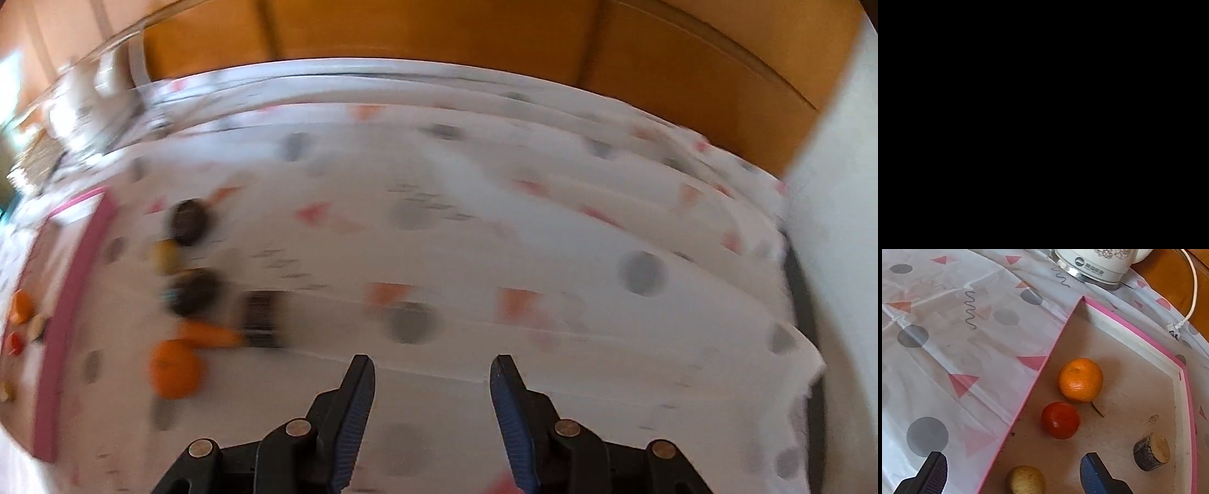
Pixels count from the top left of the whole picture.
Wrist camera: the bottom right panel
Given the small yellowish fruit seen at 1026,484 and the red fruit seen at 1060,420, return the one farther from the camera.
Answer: The red fruit
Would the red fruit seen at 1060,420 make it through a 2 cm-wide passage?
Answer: No
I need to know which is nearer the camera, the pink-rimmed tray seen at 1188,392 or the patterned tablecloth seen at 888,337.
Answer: The patterned tablecloth
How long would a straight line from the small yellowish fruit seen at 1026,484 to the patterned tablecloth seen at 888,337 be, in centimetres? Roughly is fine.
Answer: Approximately 18 cm
